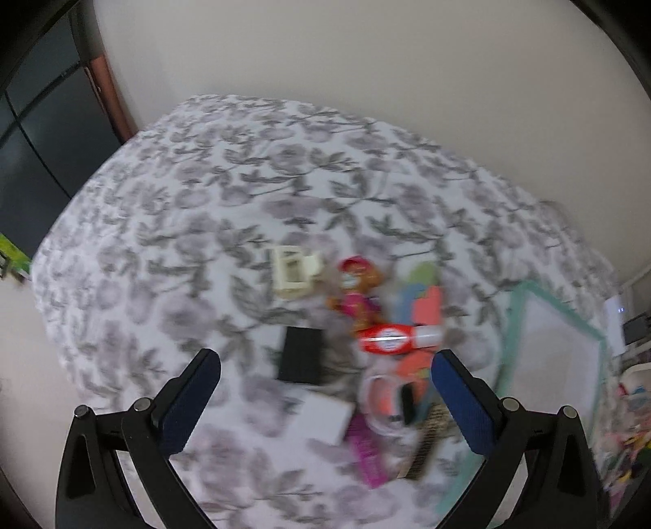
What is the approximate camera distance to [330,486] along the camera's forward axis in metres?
0.177

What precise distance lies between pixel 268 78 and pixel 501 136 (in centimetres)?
53.0

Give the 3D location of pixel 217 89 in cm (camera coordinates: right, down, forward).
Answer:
(-31.2, -55.9, 52.7)

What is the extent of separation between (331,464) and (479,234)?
1.093 feet

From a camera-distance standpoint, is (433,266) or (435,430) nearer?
(435,430)

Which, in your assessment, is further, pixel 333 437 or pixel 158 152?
pixel 158 152

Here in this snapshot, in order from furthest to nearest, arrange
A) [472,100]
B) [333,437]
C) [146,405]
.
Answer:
[472,100] > [333,437] > [146,405]

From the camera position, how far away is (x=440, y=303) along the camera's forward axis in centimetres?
24.1

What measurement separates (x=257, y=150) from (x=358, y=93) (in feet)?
0.804

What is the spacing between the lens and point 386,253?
28.3cm

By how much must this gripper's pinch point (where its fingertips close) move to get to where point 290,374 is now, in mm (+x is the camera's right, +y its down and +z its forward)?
(-29, 46, 70)

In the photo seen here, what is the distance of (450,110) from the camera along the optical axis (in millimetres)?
340

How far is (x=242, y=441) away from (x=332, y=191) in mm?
318

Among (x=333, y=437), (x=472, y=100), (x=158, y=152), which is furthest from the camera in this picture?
(x=158, y=152)

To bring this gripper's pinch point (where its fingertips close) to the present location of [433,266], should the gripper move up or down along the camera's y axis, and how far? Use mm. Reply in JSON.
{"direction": "up", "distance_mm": 50}

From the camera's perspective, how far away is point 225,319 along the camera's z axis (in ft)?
0.814

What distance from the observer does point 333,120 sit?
0.414 metres

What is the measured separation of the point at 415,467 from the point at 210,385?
0.657ft

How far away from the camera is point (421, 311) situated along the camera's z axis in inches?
9.17

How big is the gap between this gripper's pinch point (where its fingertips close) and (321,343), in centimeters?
8.6

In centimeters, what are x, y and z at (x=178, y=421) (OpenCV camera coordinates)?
(-5.0, 4.9, 6.5)

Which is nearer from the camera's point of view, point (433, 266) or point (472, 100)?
point (433, 266)

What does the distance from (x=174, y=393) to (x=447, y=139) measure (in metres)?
0.536

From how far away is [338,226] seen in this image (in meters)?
0.298

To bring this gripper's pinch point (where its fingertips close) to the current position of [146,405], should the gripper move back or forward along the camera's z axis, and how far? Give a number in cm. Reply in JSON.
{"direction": "back", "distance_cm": 6.9}

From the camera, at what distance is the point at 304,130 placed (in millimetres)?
396

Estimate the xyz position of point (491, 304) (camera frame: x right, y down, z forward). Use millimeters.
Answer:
(202, 29, 254)
